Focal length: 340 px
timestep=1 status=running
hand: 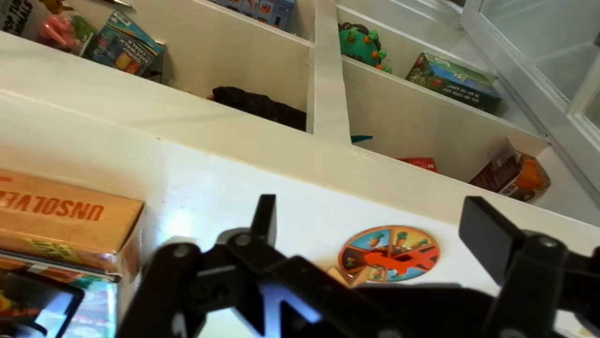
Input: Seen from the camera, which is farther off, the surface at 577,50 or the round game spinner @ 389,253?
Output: Looks like the surface at 577,50.
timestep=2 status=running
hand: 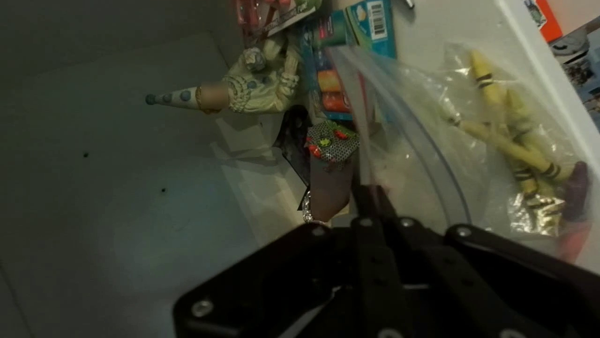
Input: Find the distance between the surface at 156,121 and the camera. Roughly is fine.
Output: Maybe 52 centimeters.
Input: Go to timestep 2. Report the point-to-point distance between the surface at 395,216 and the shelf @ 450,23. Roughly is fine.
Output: I'd say 15 centimeters.
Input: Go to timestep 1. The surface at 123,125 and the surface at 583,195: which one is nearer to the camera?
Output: The surface at 123,125.
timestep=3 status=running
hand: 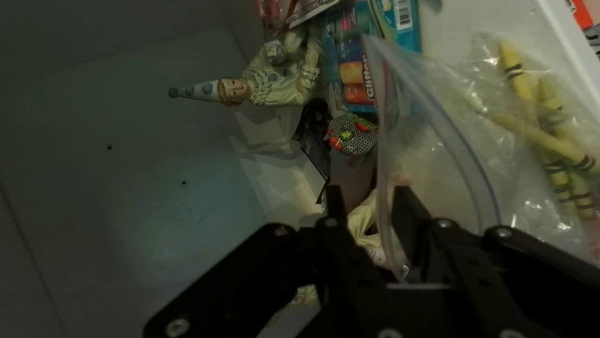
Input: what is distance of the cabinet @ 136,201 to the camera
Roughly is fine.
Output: It's 48 centimeters away.
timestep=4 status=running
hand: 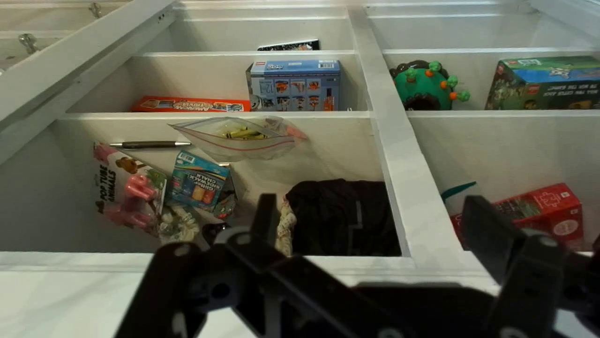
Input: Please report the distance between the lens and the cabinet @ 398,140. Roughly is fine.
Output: Depth: 43 centimeters.
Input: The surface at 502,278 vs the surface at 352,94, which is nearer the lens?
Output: That would be the surface at 502,278.
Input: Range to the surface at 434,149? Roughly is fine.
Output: 57 centimeters or so.
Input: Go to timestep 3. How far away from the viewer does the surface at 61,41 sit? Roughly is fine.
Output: Its depth is about 44 centimeters.
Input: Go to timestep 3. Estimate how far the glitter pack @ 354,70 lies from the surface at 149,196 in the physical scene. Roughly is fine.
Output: About 35 centimeters.
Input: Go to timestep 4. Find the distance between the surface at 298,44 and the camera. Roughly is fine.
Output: The depth is 104 centimeters.
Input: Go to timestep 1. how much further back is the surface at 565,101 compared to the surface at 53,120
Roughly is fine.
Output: 48 centimeters.
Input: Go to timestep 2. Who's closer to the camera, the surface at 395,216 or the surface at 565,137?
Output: The surface at 395,216 is the nearer one.
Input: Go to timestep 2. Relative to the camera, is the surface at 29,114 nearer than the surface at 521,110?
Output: no
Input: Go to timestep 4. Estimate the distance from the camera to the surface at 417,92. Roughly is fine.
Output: The camera is 75 centimeters from the surface at 417,92.
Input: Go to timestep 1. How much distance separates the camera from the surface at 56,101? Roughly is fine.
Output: Looks like 23 centimeters.
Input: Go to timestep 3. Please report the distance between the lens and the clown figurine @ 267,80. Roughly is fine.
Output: The depth is 36 centimeters.
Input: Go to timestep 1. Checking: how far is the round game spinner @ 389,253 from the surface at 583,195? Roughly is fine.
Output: About 53 centimeters.
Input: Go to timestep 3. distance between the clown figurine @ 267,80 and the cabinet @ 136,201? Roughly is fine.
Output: Somewhere around 27 centimeters.
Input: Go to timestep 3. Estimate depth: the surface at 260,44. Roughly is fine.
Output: The depth is 51 centimeters.
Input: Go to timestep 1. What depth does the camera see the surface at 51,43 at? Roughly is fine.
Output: It's 57 centimeters away.
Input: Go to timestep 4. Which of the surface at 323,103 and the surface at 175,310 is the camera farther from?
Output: I think the surface at 323,103.
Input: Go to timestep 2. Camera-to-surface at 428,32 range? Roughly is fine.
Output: Depth: 23 centimeters.
